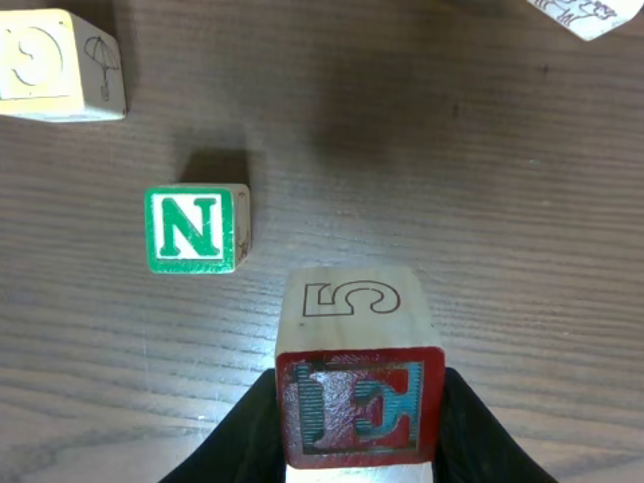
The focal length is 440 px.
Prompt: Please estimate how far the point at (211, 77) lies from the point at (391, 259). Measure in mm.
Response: The actual distance between the point at (211, 77) and the point at (391, 259) is close to 101 mm.

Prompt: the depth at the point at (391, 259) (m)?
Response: The depth of the point at (391, 259) is 0.180 m.

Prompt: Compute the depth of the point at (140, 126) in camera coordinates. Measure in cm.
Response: From the lens, the point at (140, 126) is about 17.4 cm away.

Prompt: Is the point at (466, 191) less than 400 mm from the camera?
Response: Yes

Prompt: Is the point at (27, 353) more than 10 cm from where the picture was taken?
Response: Yes

